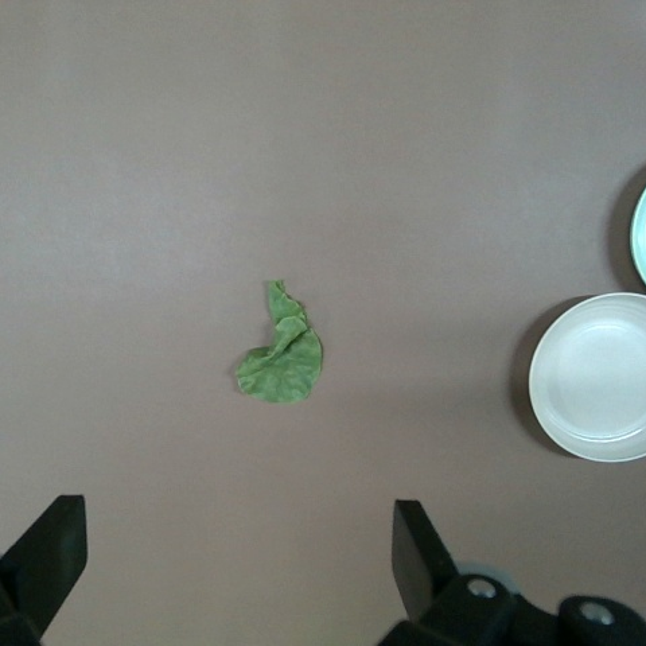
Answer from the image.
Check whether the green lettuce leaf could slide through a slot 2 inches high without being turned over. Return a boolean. True
